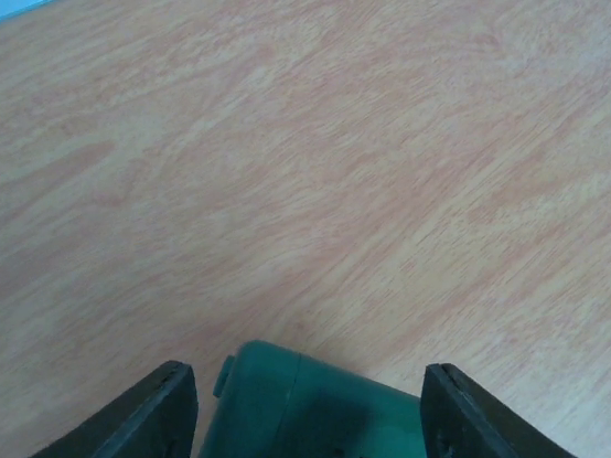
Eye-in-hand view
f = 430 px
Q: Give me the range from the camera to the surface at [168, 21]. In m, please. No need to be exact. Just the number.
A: 0.19
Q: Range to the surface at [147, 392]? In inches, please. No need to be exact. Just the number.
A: 3
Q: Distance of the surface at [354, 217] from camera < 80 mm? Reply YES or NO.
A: NO
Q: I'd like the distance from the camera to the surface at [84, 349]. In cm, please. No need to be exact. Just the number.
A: 15
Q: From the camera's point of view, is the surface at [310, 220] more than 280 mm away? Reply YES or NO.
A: NO
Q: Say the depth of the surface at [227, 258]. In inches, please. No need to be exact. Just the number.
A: 6
